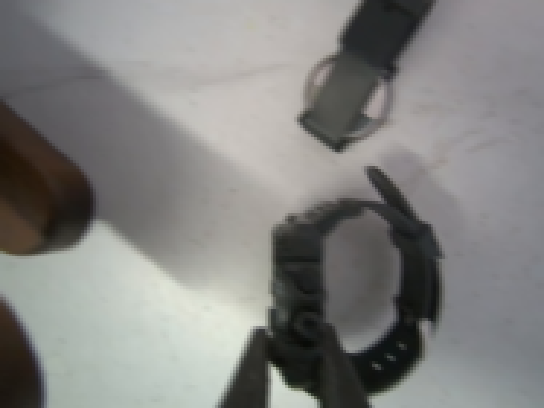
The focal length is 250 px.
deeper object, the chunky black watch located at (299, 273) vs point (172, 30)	point (172, 30)
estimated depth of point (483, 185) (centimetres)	11.3
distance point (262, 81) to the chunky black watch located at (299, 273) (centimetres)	9.8
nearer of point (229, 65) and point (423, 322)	point (423, 322)
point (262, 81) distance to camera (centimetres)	13.2
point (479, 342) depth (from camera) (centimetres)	11.3
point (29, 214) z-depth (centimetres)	13.2
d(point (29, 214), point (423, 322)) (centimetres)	18.3
